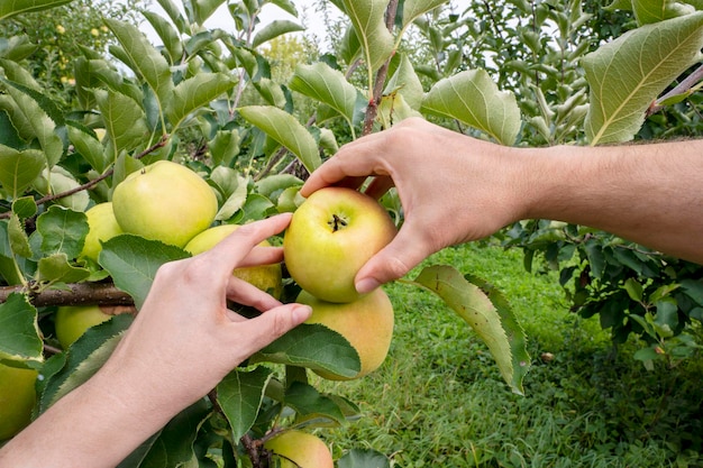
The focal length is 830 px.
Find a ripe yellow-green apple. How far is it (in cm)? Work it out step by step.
Pixel: (335, 241)
Edge pixels: (303, 288), (365, 194)
Span in the image = sqrt((365 - 303)**2 + (288 - 194)**2) = 113 px
Real span ~ 7.5 cm
Depth = focal length * real span / span in the image = 830 * 7.5 / 113 = 55.1 cm
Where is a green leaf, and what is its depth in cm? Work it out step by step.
Pixel: (483, 318)
Edge pixels: (438, 265), (528, 369)
Span in the image = sqrt((528 - 438)**2 + (369 - 265)**2) = 138 px
Real span ~ 9.3 cm
Depth = focal length * real span / span in the image = 830 * 9.3 / 138 = 55.9 cm
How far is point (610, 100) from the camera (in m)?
0.596
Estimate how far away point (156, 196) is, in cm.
58.2
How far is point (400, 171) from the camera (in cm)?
55.7
